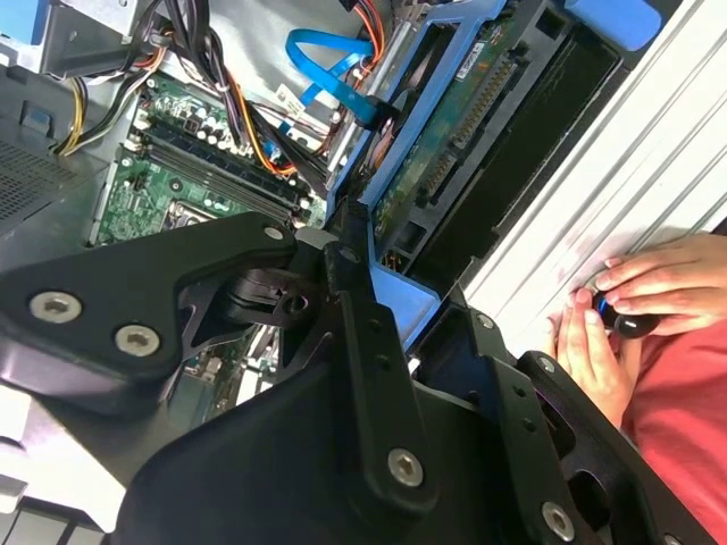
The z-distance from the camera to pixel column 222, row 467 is 62 mm.
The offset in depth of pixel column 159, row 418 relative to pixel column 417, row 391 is -23 mm.
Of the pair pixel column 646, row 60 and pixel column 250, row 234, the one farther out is pixel column 646, row 60.
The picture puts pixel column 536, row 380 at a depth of 117 mm.
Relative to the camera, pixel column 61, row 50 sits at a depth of 230 mm.
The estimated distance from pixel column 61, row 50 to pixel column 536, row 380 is 271 mm.
